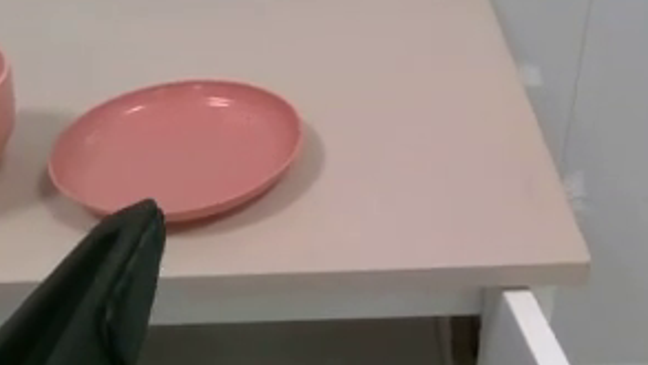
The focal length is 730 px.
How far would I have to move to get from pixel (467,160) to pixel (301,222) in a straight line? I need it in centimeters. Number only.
12.8
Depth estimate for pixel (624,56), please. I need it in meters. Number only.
0.989
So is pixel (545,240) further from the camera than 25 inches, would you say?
nope
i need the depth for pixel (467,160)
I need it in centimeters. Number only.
50.1
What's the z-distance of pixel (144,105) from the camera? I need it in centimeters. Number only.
56.9
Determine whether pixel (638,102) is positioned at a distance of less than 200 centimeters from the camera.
yep
